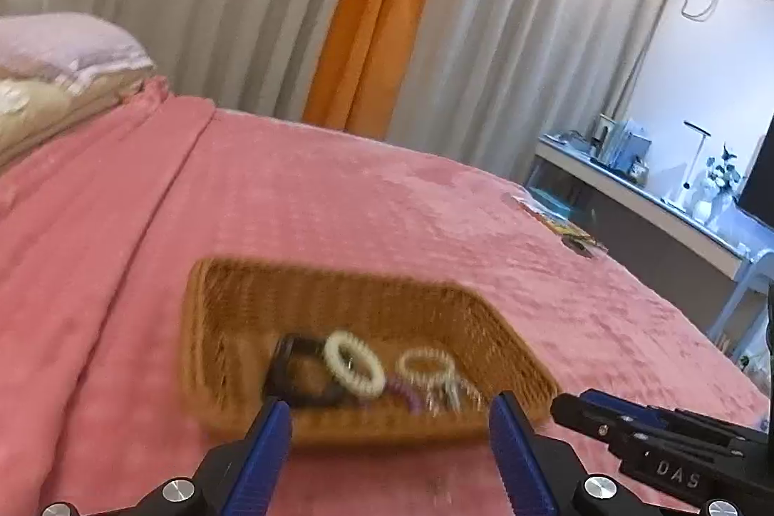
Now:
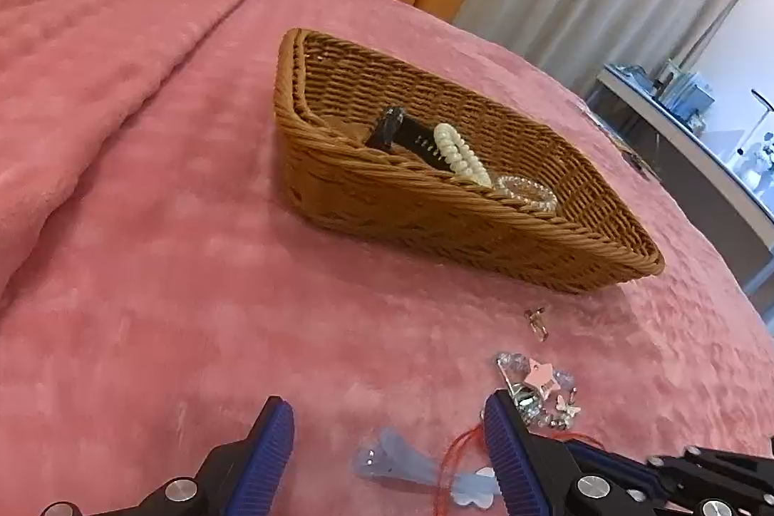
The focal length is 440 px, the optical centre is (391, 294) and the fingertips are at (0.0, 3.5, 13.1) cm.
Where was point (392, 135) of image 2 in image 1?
[286, 361]
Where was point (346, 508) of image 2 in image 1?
out of view
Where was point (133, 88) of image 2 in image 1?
[78, 345]
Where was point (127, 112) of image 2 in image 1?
[78, 372]
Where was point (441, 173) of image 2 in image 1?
[325, 407]
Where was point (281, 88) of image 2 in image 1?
[183, 352]
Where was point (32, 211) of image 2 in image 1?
[29, 489]
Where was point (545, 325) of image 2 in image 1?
[448, 488]
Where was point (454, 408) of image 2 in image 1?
out of view
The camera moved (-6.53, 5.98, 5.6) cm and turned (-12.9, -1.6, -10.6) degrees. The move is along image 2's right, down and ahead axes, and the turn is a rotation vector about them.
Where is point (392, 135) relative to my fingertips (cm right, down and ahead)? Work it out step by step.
Same point in image 1: (286, 361)
Lens distortion: too large to triangulate
Depth: about 22.9 cm
Right of the camera: about 0.1 cm
Down from the camera: about -8.7 cm
From the fingertips = (right, down, depth) - fingertips = (0.1, -8.7, 22.9) - (0.0, 3.5, 13.1) = (0.1, -12.2, 9.8) cm
Between the fingers? no
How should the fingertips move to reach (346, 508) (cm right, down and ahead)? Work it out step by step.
Same point in image 1: out of view, so can't triangulate
Depth: about 13.2 cm
Right of the camera: about -1.5 cm
Down from the camera: about 7.0 cm
From the fingertips = (right, down, depth) - fingertips = (-1.5, 7.0, 13.2) - (0.0, 3.5, 13.1) = (-1.5, 3.5, 0.1) cm
Between the fingers? no
